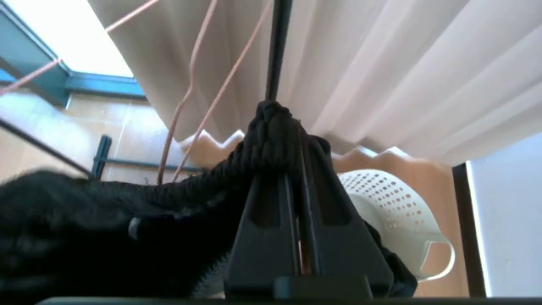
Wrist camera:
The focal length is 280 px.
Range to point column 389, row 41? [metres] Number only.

0.659

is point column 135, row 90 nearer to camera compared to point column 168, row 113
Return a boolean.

false

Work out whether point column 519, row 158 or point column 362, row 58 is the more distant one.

point column 519, row 158

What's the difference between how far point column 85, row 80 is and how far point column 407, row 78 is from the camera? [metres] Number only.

0.630

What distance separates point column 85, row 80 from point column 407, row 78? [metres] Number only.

1.446

